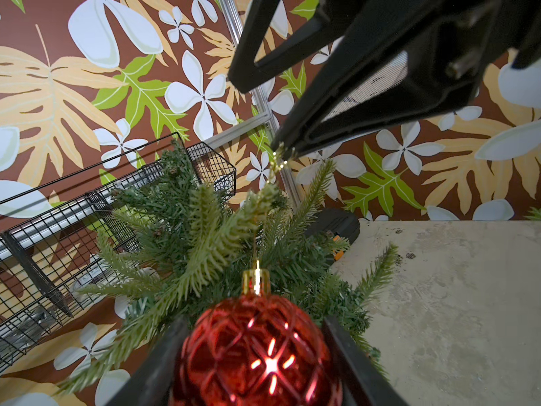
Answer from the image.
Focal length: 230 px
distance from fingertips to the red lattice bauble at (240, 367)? From the fingertips, the distance to the red lattice bauble at (240, 367) comes to 1.3 in.
